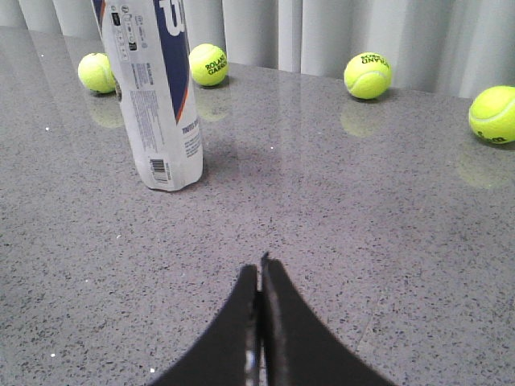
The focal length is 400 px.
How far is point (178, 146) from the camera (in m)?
0.398
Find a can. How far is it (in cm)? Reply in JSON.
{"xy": [143, 35], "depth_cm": 32.7}
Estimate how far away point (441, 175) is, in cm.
43.3
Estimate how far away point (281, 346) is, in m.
0.073
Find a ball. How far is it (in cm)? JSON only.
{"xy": [367, 74], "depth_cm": 57.1}
